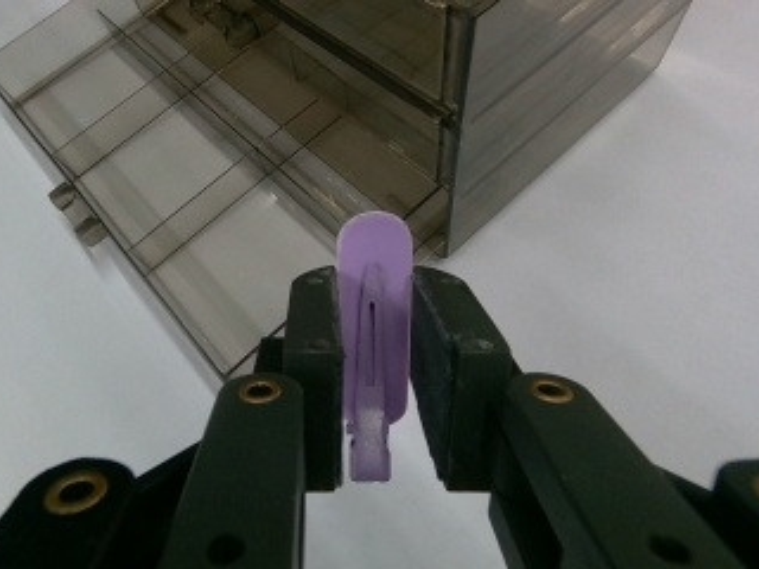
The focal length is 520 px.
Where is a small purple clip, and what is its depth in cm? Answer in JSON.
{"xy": [373, 325], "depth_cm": 9.4}
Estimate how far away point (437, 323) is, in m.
0.080
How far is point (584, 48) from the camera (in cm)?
15.4
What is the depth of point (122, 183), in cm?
23.5
